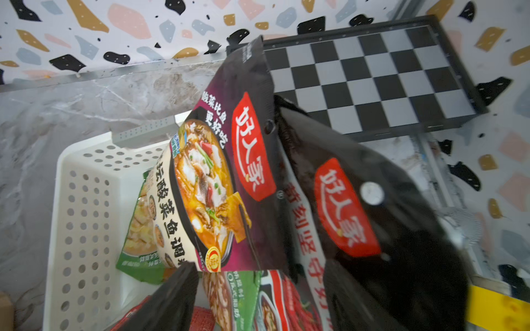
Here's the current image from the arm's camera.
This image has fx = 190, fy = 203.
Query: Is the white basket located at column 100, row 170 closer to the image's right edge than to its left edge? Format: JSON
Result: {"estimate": "no"}
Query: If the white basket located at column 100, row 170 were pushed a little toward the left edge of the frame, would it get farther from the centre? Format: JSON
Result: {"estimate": "yes"}
